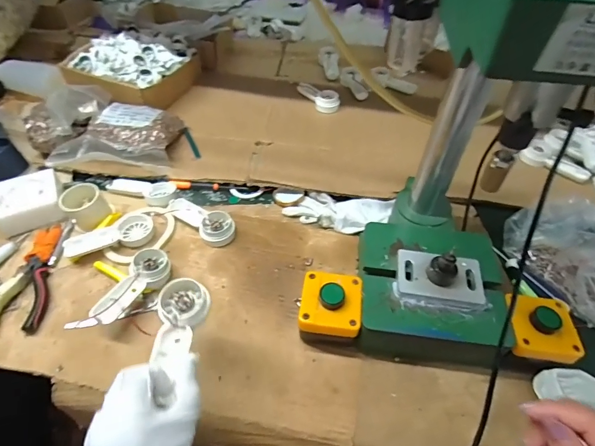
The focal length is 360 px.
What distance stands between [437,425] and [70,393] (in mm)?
400

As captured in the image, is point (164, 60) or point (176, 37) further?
point (176, 37)

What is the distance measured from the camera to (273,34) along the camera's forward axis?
3.269 feet

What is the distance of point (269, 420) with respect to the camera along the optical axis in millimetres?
377

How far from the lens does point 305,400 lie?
389 mm

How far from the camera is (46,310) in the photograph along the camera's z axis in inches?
18.19

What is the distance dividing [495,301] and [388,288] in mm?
120

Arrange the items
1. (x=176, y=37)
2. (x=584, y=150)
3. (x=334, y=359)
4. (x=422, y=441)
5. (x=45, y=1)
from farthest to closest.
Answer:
1. (x=45, y=1)
2. (x=176, y=37)
3. (x=584, y=150)
4. (x=334, y=359)
5. (x=422, y=441)

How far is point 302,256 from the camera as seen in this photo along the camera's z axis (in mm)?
507

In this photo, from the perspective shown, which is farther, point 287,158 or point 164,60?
point 164,60

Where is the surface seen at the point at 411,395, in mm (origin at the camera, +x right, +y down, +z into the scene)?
(128, 192, 395)

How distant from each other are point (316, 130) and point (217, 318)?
40.6 cm

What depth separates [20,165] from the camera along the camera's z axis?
0.608m

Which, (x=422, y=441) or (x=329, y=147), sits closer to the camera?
(x=422, y=441)

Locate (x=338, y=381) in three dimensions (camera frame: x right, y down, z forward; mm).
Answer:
(46, 178, 401)

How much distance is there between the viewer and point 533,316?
379mm

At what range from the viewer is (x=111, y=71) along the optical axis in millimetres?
669

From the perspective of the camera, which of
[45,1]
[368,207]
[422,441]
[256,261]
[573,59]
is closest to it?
[573,59]

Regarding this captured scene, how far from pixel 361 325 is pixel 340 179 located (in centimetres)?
27.3

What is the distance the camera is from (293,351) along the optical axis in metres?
0.426

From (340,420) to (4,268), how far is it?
476 millimetres

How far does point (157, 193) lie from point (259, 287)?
23.7 cm

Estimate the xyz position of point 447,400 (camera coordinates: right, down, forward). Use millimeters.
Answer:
(166, 195, 387)
